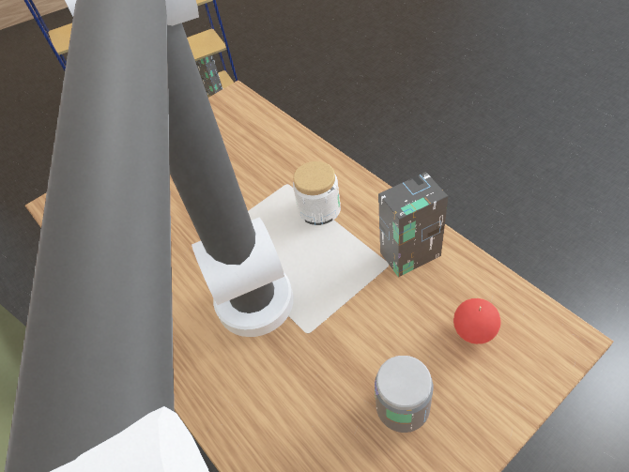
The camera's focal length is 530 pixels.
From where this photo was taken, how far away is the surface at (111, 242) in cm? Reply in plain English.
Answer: Somewhere near 32.1 cm.
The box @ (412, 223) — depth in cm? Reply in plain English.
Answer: Maybe 86.8 cm.
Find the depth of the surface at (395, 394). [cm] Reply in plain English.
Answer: Its depth is about 73.2 cm.
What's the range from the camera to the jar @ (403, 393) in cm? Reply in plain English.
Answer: Approximately 73.2 cm.
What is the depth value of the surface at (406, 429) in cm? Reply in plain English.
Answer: I'd estimate 78.3 cm.
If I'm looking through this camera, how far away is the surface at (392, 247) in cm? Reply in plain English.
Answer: I'd estimate 92.7 cm.
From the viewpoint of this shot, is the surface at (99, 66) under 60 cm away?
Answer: yes
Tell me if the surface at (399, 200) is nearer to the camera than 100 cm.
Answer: yes
